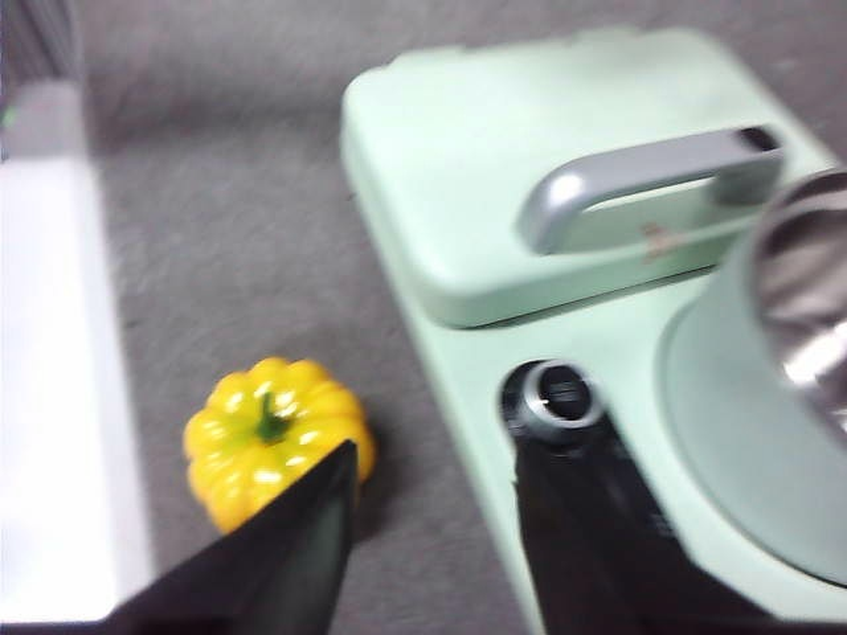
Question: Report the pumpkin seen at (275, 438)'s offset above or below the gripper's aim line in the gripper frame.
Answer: 6.9 cm down

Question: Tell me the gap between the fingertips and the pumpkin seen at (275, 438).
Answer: 15.1 cm

